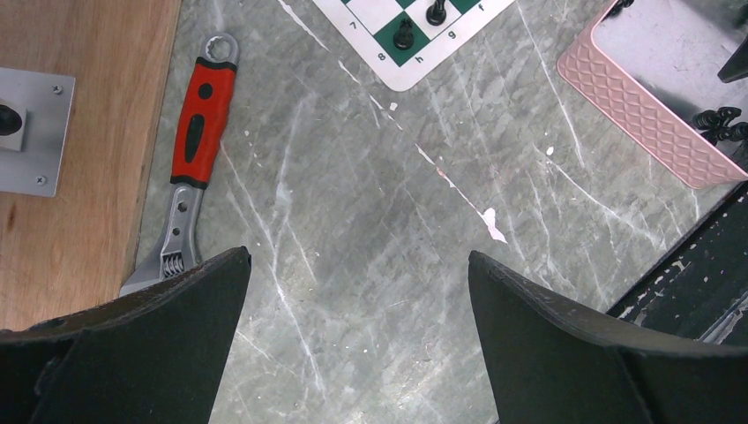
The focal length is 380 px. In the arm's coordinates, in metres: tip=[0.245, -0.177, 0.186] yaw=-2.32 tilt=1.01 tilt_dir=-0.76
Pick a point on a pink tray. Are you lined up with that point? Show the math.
Pink tray: at (658, 130)
Where the gripper would land if lowered vertically: (360, 259)
Offset right in the picture ≈ 0.240 m
Offset up in the picture ≈ 0.107 m
Picture right, in the arm's axes = (cos(yaw), sin(yaw)) = (cos(-2.32), sin(-2.32)) = (-0.681, -0.732)
Picture up, in the arm's axes = (-sin(yaw), cos(yaw)) = (0.732, -0.681)
Move = offset right * picture right + offset up * picture up = 0.240 * (-0.681, -0.732) + 0.107 * (0.732, -0.681) = (-0.085, -0.249) m
Target = tip + move = (0.245, -0.177) + (-0.085, -0.249) = (0.160, -0.426) m
Distance to move = sqrt((-0.085)^2 + (-0.249)^2) = 0.263 m
Lined up (within 0.02 m)? 0.263 >= 0.02, so no
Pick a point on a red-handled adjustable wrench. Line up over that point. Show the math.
Red-handled adjustable wrench: at (172, 258)
Where the gripper would land if lowered vertically: (360, 259)
Offset right in the picture ≈ -0.152 m
Offset up in the picture ≈ -0.001 m
Picture right, in the arm's axes = (cos(yaw), sin(yaw)) = (cos(-2.32), sin(-2.32)) = (-0.681, -0.732)
Picture up, in the arm's axes = (-sin(yaw), cos(yaw)) = (0.732, -0.681)
Move = offset right * picture right + offset up * picture up = -0.152 * (-0.681, -0.732) + (-0.001) * (0.732, -0.681) = (0.103, 0.112) m
Target = tip + move = (0.245, -0.177) + (0.103, 0.112) = (0.348, -0.065) m
Distance to move = sqrt(0.103^2 + 0.112^2) = 0.152 m
Lined up to begin with (within 0.02 m)? 0.152 >= 0.02, so no
